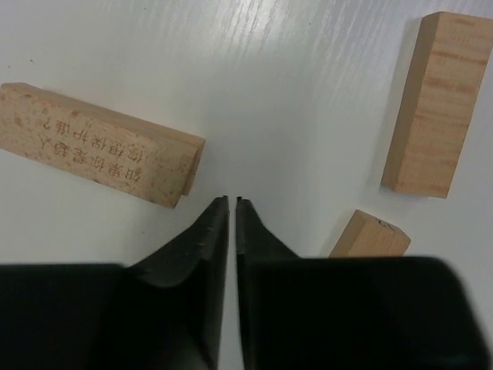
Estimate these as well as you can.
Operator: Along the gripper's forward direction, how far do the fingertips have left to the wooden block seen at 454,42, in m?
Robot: 0.043 meters
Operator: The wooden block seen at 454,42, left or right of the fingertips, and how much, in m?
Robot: 0.090 meters right
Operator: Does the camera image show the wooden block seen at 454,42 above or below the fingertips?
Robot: above
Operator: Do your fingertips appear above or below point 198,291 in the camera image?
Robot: above
